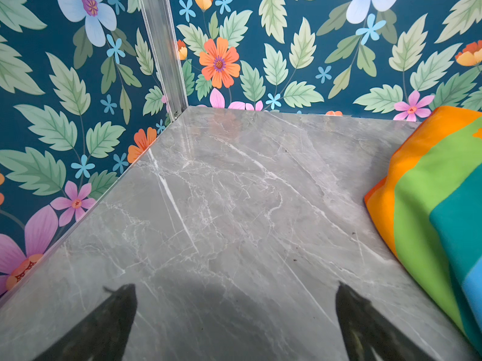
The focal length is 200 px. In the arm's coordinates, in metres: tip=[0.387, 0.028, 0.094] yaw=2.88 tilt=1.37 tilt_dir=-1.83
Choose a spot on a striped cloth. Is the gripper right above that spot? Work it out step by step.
Striped cloth: pixel (462, 200)
Where the gripper would land: (244, 350)
Error right in the image: about 0.177 m
Error up in the image: about 0.074 m
Image right, in the arm's axes = (cos(yaw), sin(yaw)) = (cos(2.88), sin(2.88)) = (-0.966, 0.259)
Image up, in the arm's axes = (-sin(yaw), cos(yaw)) = (-0.259, -0.966)
Move = error right * image right + error up * image up = 0.177 * (-0.966, 0.259) + 0.074 * (-0.259, -0.966) = (-0.190, -0.026) m
Goal = tip + move = (0.387, 0.028) + (-0.190, -0.026) = (0.197, 0.002) m
Distance to move = sqrt((-0.190)^2 + (-0.026)^2) = 0.192 m
Lined up (within 0.02 m)? 0.192 >= 0.02, so no
